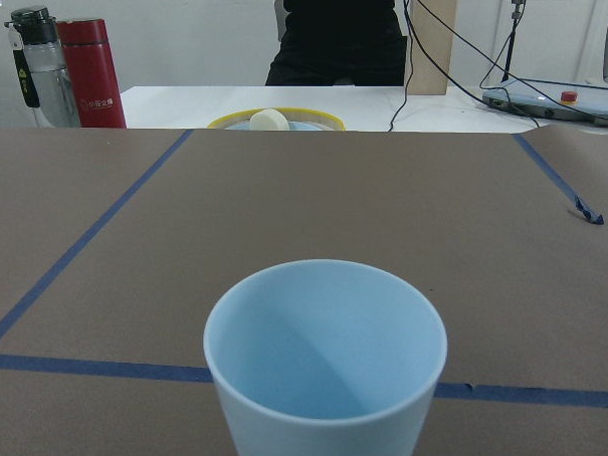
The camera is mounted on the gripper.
Q1. If I drew a straight line from the yellow-rimmed bowl @ 315,118 to the red bottle @ 89,74, how long would it be?
A. 128.6 cm
B. 34.9 cm
C. 67.0 cm
A1. B.

Q2. Which sits closer to the camera, the yellow-rimmed bowl @ 315,118 or the red bottle @ 89,74, in this frame?
A. the red bottle
B. the yellow-rimmed bowl
A2. A.

Q3. I'd like to know which is nearer the camera: pixel 242,287 or pixel 414,441.
A. pixel 414,441
B. pixel 242,287
A3. A.

Q4. What's the depth to pixel 70,371?
A. 25.0 cm
B. 53.2 cm
A4. A.

Q5. distance camera pixel 285,70
A. 239.9 cm
B. 140.7 cm
A5. B.

Q6. Based on this photo, what's the distance between pixel 210,279 and pixel 414,441?
A. 20.6 cm
B. 44.5 cm
A6. A.

Q7. Less than 10 cm between the lens and pixel 210,279?
A. Yes
B. No
A7. B.

Q8. Work out how far pixel 459,228 is from the camera's viewpoint.
A. 52.2 cm
B. 37.1 cm
C. 73.4 cm
D. 103.2 cm
A8. B.

